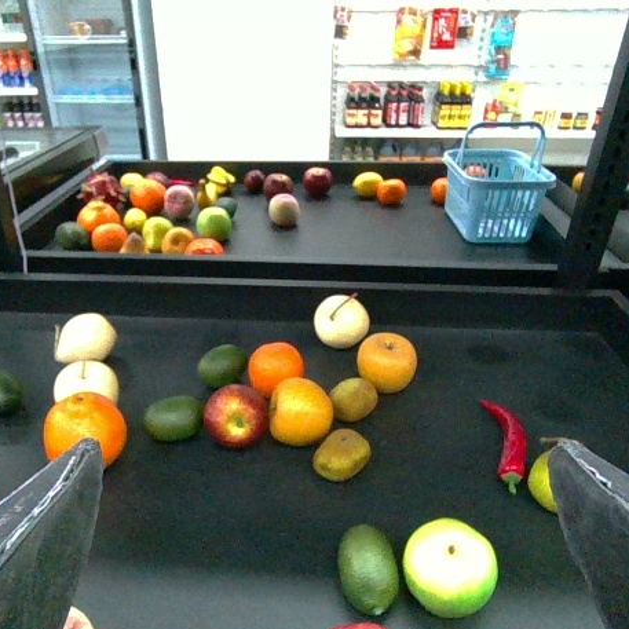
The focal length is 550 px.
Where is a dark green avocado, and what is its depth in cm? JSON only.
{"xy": [369, 567], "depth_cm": 50.9}
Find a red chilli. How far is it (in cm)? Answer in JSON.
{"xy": [509, 441], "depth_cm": 70.4}
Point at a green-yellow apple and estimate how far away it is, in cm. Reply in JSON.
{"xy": [452, 564], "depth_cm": 49.7}
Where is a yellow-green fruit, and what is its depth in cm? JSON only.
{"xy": [538, 479], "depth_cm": 63.0}
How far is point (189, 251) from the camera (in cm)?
122.9
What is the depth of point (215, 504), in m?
0.64
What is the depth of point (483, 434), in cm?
74.4
